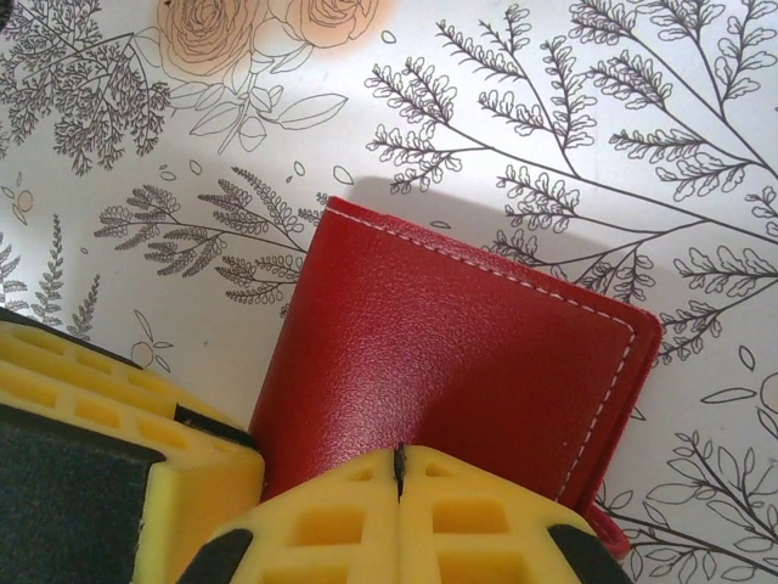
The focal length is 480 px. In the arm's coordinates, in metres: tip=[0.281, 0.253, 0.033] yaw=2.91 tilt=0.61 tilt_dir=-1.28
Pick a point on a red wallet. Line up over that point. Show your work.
Red wallet: at (422, 340)
Spot straight below the gripper: (427, 447)
Gap right in the picture ≈ 0.004 m
Gap up in the picture ≈ 0.026 m
Picture right, in the arm's axes = (cos(yaw), sin(yaw)) = (cos(2.91), sin(2.91)) = (-0.973, 0.230)
Picture up, in the arm's axes = (-sin(yaw), cos(yaw)) = (-0.230, -0.973)
Move = gap right * picture right + gap up * picture up = 0.004 * (-0.973, 0.230) + 0.026 * (-0.230, -0.973) = (-0.010, -0.024) m
Target = tip + move = (0.281, 0.253) + (-0.010, -0.024) = (0.271, 0.229) m
Distance to move = sqrt((-0.010)^2 + (-0.024)^2) = 0.026 m
Lined up before moving (within 0.02 m)? 0.026 >= 0.02, so no
